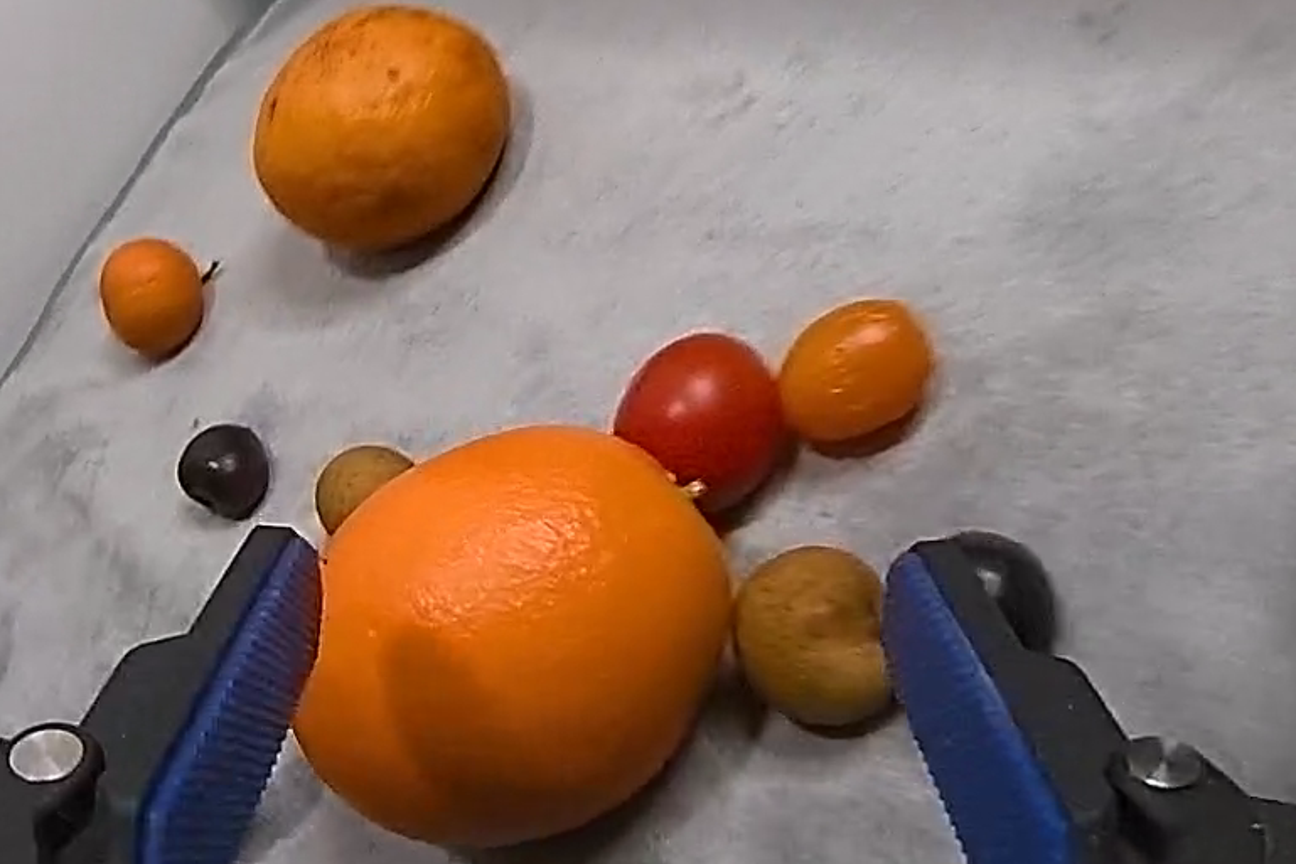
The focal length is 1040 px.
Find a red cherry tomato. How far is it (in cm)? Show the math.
Location: (700, 403)
Edges: (647, 360), (773, 467)
Apparent size = √((773 − 647)² + (467 − 360)²) = 165 px
Actual size ≈ 3.0 cm
Depth = focal length × actual size ÷ apparent size = 1040 × 3.0 ÷ 165 = 18.9 cm
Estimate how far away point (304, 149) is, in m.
0.258
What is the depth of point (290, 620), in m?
0.105
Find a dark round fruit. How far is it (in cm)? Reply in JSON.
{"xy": [223, 465], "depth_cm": 24.8}
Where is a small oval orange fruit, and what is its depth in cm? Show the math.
Location: (381, 130)
Edges: (315, 238), (449, 15)
Apparent size = √((449 − 315)² + (238 − 15)²) = 260 px
Actual size ≈ 6.9 cm
Depth = focal length × actual size ÷ apparent size = 1040 × 6.9 ÷ 260 = 27.6 cm
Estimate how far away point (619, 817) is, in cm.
16.2
